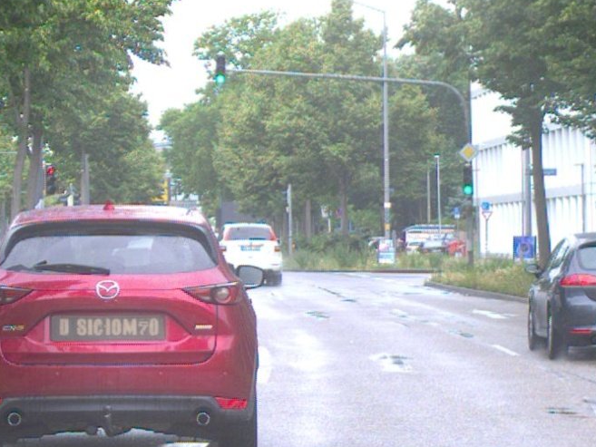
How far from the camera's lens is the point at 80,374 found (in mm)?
18027

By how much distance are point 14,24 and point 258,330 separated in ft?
91.6

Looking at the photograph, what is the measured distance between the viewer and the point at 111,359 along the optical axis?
59.3 feet

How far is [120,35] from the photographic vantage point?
63.6m

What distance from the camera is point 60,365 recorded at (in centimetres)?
1810

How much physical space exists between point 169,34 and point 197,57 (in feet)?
2.97

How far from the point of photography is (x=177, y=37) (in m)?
75.1

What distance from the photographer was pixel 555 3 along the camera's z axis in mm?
55561

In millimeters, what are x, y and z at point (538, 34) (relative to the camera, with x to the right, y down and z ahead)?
(5217, -4066, 67700)

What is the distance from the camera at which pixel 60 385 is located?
1803cm

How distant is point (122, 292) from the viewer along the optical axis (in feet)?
59.3

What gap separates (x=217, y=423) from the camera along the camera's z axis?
59.9ft

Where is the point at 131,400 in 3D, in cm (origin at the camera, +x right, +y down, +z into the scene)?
(-97, 102, 1804)

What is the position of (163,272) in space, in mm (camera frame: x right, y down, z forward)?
(-784, 284, 18207)

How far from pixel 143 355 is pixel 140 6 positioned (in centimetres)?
4593
